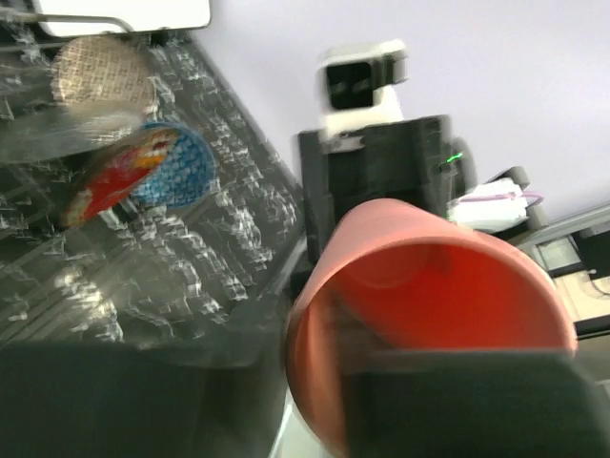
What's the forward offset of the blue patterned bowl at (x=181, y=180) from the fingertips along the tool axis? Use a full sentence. The fingertips would come level with the blue patterned bowl after a forward move of 31.5cm.
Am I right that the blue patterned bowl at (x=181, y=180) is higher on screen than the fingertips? Yes.
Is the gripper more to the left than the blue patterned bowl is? No
